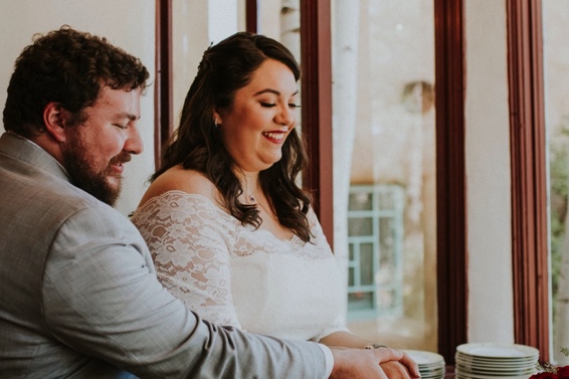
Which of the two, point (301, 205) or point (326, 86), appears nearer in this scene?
point (301, 205)

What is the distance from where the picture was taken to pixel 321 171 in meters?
2.68

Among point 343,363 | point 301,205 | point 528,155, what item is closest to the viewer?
point 343,363

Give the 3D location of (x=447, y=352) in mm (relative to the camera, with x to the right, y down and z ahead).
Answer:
(535, 534, 2677)

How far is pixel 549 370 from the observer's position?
1512mm

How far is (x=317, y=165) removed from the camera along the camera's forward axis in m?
2.70

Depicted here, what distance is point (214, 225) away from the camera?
1729mm

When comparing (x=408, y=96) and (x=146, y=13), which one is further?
(x=408, y=96)

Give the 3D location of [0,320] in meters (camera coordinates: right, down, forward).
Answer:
(-0.48, 0.22, 1.36)

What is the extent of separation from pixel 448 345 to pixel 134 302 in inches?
62.1

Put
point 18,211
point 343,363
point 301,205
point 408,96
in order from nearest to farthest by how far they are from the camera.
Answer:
point 18,211
point 343,363
point 301,205
point 408,96

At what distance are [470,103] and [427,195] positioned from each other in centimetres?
70

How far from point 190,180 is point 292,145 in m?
0.39

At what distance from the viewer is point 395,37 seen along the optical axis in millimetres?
3300

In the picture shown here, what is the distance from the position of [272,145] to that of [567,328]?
3.79 ft

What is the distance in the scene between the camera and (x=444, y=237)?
2.68 metres

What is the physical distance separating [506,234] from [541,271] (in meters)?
0.16

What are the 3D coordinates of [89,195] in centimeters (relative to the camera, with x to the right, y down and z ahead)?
(-35, 1, 145)

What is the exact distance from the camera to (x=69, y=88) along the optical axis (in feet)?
5.06

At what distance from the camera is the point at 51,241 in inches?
52.2

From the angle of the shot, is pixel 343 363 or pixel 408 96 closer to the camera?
pixel 343 363

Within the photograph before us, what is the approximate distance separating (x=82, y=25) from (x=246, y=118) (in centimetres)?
91

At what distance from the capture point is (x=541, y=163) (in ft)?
8.36
